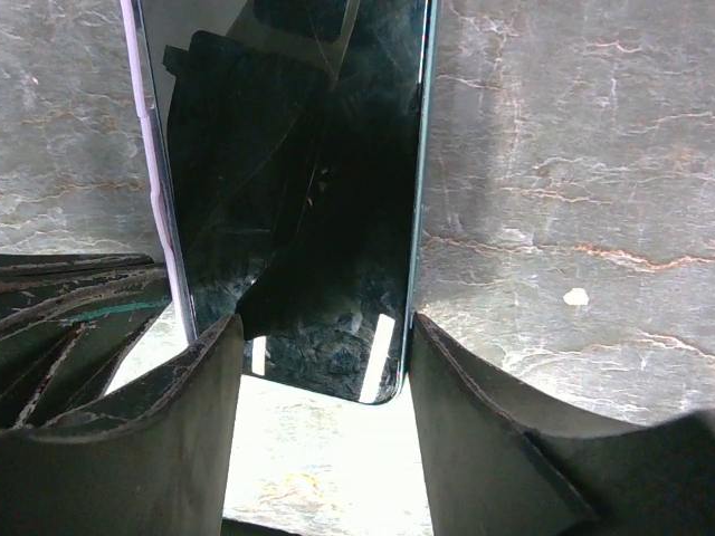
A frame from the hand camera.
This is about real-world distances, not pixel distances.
Operator: How far does point <333, 420> sit from point <343, 514>?
Robot: about 0.057 metres
Operator: Point <343, 514> or point <324, 47>: which one is nearer the camera?
Robot: point <324, 47>
Operator: I need to know: is point <93, 240> nearer the camera than point <495, 122> is?
Robot: nope
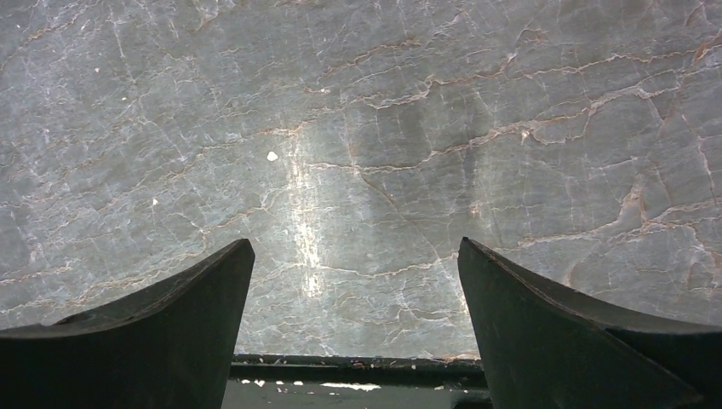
Operator: How far does point <690, 184> sit from point <145, 149>?
Robot: about 0.346 metres
Operator: Point <132, 327> or point <669, 250>: which one is nearer the camera?
Robot: point <132, 327>
Operator: I need to know: is point <145, 149> nearer the camera than point <553, 77> is?
Robot: nope
